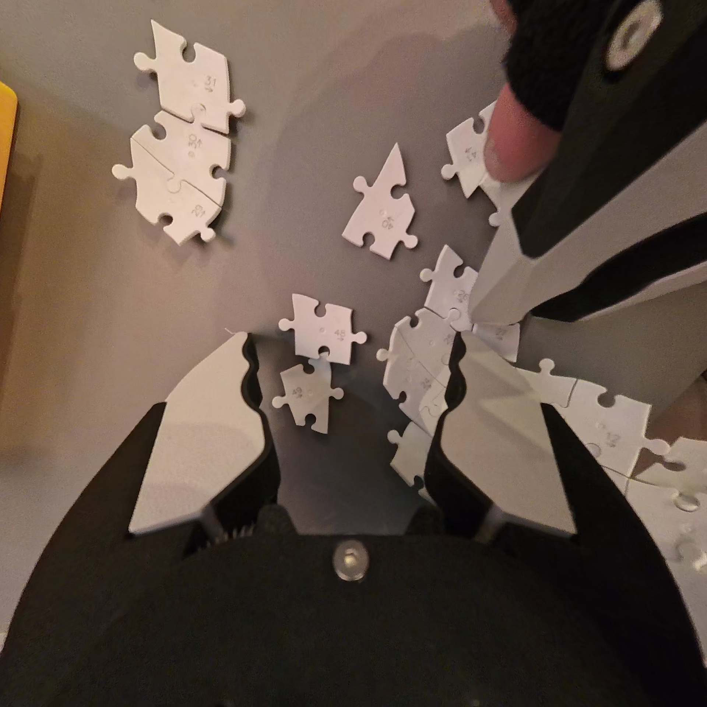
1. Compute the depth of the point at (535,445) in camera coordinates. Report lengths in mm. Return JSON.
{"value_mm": 73}
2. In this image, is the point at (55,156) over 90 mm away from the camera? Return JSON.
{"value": true}
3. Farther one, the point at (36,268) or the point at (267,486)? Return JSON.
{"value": "point at (36,268)"}
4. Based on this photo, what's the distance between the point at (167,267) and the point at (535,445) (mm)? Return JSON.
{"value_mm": 154}
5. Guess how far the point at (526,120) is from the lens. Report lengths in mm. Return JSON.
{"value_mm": 68}
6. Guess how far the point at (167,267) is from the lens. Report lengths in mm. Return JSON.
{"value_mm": 133}
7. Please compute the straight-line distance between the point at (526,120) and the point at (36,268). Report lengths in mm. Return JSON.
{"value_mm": 193}
